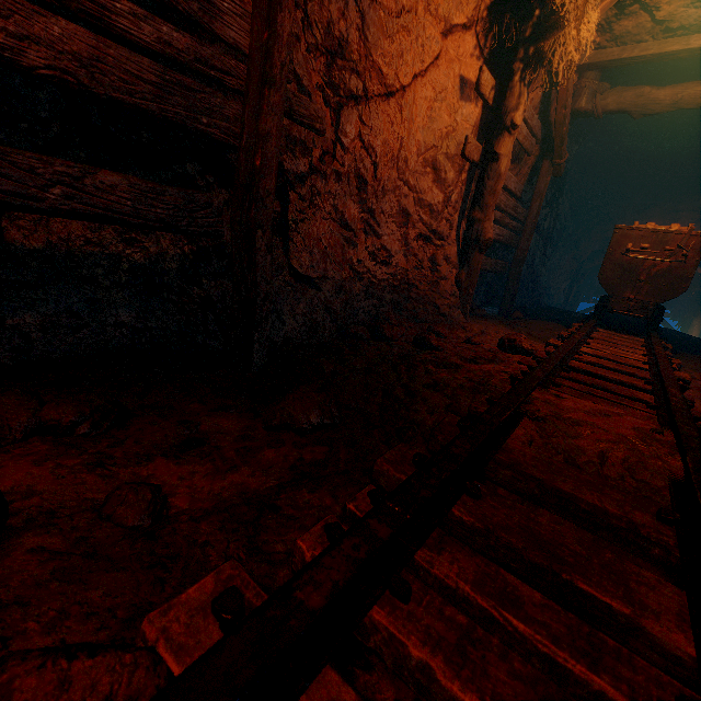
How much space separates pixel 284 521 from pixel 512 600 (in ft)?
2.40

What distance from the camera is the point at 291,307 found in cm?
303

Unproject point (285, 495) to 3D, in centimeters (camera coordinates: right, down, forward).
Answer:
(-25, 56, 136)

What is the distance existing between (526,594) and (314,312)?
2.70 meters

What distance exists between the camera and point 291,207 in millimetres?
2904

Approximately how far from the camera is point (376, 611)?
2.44 feet

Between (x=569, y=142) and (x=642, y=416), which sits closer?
(x=642, y=416)

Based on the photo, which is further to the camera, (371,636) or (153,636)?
(371,636)

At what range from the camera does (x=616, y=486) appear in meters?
1.32

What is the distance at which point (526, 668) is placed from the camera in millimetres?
679

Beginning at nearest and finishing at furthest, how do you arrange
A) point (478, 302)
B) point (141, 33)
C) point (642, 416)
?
point (141, 33) < point (642, 416) < point (478, 302)

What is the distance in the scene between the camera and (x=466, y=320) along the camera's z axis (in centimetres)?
514

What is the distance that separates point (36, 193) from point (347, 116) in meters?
2.44

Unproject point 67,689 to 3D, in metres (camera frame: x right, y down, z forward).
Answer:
(-0.41, 0.49, 0.51)

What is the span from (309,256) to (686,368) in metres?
5.38

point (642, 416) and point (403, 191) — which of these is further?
point (403, 191)

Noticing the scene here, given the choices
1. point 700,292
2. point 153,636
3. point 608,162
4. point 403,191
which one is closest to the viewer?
point 153,636

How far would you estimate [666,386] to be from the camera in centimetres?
241

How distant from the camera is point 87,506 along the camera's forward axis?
1.13 m

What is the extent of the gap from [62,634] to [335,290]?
3.01m

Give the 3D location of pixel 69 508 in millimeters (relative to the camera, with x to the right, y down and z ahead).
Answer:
(-877, 494, 1094)

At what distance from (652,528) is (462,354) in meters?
2.04

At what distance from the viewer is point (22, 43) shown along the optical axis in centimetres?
137
